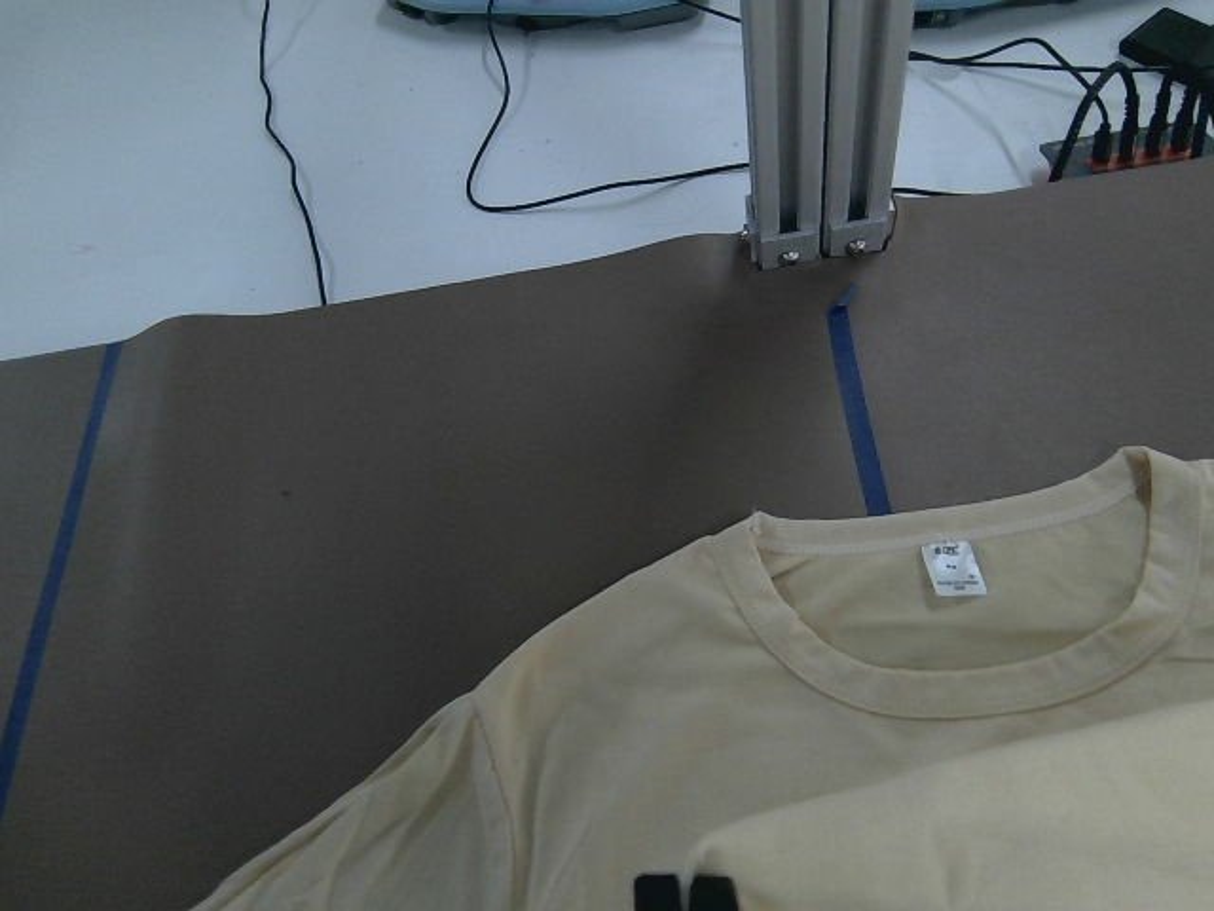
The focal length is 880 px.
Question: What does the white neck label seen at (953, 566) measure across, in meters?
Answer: 0.020m

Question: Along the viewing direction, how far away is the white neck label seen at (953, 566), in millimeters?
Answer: Somewhere near 354mm.

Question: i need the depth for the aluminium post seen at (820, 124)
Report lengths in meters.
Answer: Somewhere near 0.368m.

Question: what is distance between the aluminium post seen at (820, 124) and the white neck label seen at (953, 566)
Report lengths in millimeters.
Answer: About 191mm.

